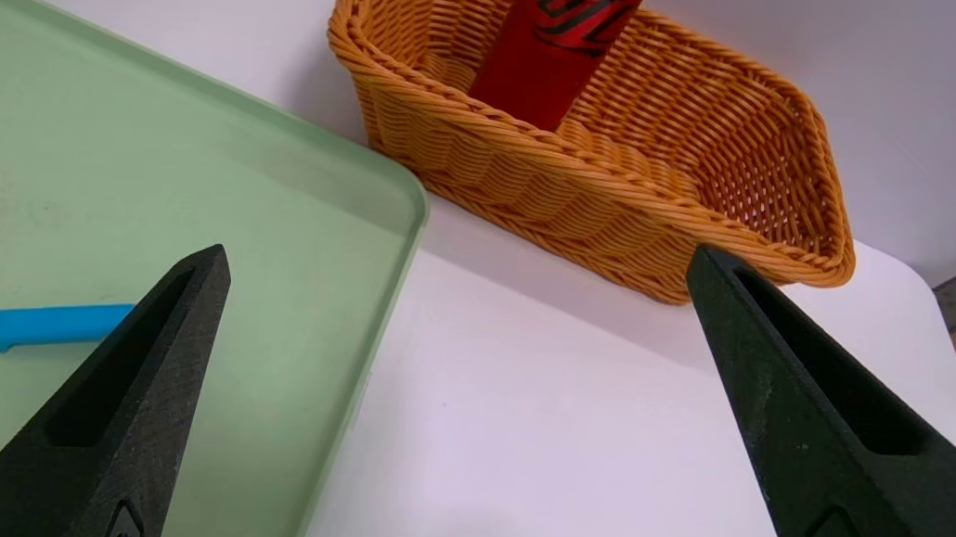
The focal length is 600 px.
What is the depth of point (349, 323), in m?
0.295
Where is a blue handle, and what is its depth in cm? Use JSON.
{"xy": [54, 324], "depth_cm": 23.5}
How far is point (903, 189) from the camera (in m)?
0.450
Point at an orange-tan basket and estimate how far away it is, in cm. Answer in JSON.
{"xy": [681, 163], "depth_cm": 43.7}
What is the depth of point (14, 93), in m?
0.314
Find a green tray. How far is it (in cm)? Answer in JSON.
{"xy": [33, 161], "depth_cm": 29.3}
